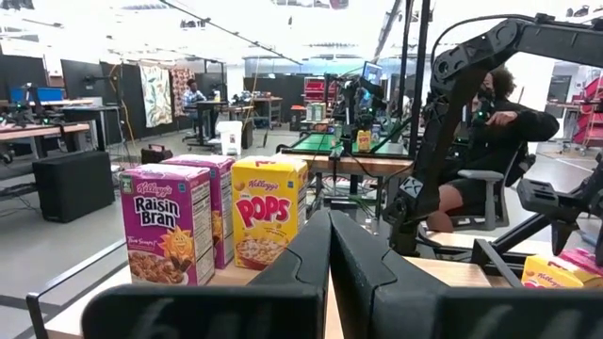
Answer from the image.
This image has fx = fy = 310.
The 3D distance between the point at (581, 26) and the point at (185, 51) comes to 543 centimeters.
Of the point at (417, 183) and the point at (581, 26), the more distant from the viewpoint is the point at (417, 183).
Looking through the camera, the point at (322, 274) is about 6 centimeters away.
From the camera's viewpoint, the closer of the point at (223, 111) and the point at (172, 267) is the point at (172, 267).
